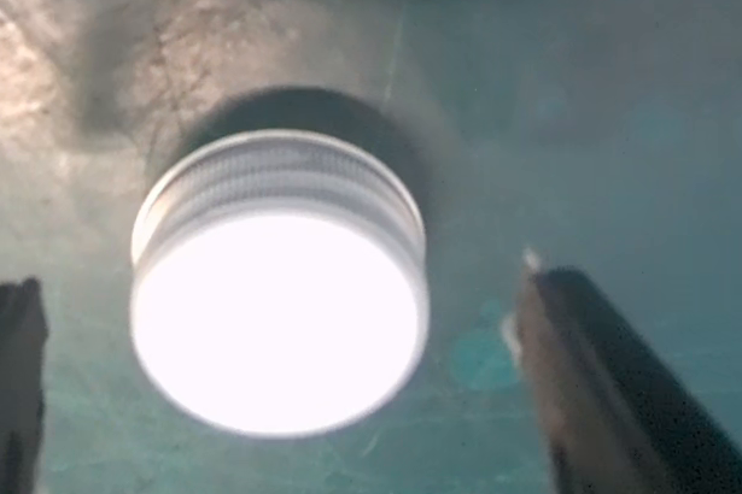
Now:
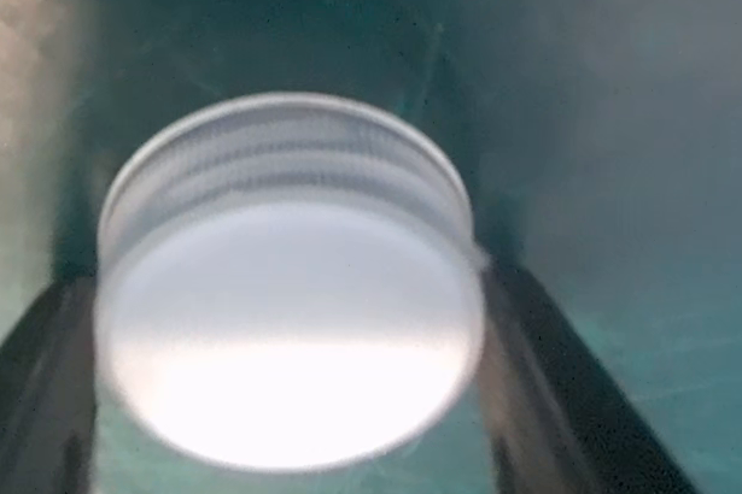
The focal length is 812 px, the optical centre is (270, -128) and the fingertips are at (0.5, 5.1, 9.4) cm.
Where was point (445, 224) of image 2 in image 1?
[406, 241]
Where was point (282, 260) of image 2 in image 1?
[277, 260]
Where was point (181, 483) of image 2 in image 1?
[176, 473]
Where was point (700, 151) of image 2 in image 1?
[593, 194]
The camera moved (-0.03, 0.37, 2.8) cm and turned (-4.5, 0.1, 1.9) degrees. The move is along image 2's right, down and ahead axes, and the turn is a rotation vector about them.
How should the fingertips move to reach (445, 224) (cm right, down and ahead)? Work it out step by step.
In image 1: (406, 241)
Lens distortion: small, but non-square pixels can throw off triangulation
Estimated depth ≈ 7.8 cm
Right of the camera ≈ 1.7 cm
Down from the camera ≈ 3.2 cm
Offset = (right, down, depth) - fingertips = (1.7, 3.2, 7.8) - (0.5, 5.1, 9.4) = (1.2, -1.9, -1.6) cm
Between the fingers? no
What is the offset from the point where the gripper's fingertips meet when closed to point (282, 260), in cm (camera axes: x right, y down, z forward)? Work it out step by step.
In image 1: (277, 260)
Lens distortion: small, but non-square pixels can throw off triangulation
Estimated depth ≈ 7.5 cm
Right of the camera ≈ 0.1 cm
Down from the camera ≈ 3.4 cm
Offset = (right, down, depth) - fingertips = (0.1, 3.4, 7.5) - (0.5, 5.1, 9.4) = (-0.4, -1.7, -1.9) cm
Between the fingers? no
